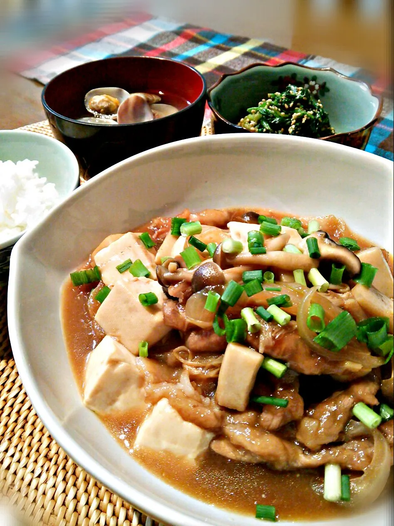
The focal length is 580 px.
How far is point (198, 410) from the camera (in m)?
0.247
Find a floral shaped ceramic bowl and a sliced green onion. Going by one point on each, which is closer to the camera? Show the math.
Floral shaped ceramic bowl: pixel (321, 86), depth ≈ 42.1 cm
Sliced green onion: pixel (337, 332), depth ≈ 23.2 cm
Compare the depths: 23.2 < 42.1
Answer: sliced green onion
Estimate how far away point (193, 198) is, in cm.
35.7
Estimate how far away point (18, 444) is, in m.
0.262
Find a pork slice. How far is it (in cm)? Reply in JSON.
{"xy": [334, 413], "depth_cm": 23.9}
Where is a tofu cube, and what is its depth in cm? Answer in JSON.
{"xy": [172, 433], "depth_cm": 24.5}
